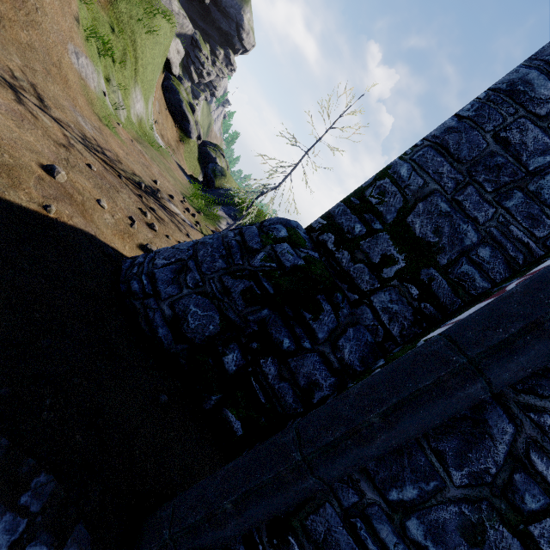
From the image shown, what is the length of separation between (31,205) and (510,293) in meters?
5.54

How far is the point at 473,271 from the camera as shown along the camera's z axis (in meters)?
4.22

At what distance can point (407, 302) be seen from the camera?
4438 millimetres

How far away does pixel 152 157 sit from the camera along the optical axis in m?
15.0

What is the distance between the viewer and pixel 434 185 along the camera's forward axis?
4.57 meters

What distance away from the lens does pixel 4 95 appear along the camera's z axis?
546 cm

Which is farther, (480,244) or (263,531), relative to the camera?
(480,244)

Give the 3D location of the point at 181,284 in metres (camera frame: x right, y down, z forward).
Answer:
(-1.46, 0.16, 4.32)

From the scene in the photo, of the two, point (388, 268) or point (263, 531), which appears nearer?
point (263, 531)

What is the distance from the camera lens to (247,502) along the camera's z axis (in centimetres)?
211

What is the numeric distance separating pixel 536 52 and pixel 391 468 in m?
6.58

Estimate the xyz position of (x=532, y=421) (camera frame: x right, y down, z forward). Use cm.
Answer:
(172, 98, 184)

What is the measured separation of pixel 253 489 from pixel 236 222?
10.8 meters

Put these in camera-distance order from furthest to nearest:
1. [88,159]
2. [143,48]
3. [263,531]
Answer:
[143,48], [88,159], [263,531]

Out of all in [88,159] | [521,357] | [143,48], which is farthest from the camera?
[143,48]

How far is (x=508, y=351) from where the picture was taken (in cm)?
175

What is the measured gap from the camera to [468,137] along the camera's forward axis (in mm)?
4516

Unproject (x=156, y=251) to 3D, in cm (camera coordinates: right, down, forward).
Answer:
(-220, -44, 513)

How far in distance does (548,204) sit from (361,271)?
9.22 ft

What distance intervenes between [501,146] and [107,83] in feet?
55.6

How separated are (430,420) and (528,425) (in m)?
0.63

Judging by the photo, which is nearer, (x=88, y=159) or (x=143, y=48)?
(x=88, y=159)

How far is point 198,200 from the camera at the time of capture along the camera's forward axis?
645 inches
